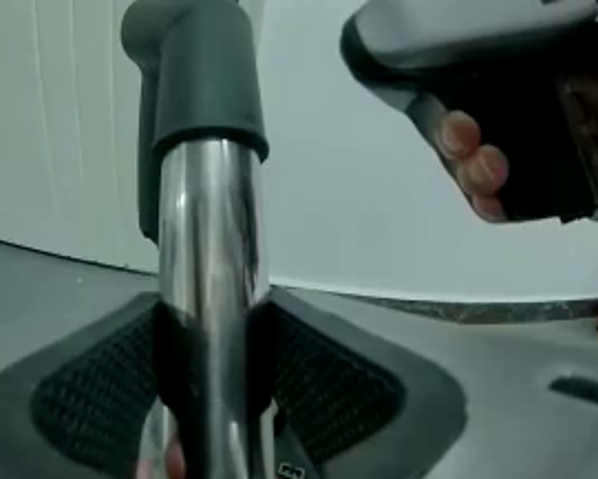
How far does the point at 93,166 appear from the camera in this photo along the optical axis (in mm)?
571

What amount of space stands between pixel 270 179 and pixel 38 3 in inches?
21.25

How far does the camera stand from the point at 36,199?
61.1 cm

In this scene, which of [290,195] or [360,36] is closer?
[360,36]

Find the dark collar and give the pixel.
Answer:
(208,73)

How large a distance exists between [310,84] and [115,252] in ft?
1.908

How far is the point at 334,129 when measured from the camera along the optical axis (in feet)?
1.867

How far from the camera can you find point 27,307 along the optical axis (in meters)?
0.612

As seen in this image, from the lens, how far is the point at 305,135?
0.572 metres

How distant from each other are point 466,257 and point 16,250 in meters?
1.121

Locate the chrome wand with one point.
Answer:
(212,327)

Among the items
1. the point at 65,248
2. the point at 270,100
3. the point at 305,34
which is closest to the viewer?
the point at 305,34

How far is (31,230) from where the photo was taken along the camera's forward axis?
0.668 meters

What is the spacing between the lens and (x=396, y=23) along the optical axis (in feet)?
0.271

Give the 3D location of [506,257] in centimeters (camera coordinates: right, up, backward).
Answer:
(50.7, -6.3, -81.5)

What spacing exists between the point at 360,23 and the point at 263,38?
1.474 feet

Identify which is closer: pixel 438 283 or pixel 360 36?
pixel 360 36

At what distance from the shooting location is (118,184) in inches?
23.74

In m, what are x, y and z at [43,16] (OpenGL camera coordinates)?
(-0.428, 0.361, -0.366)
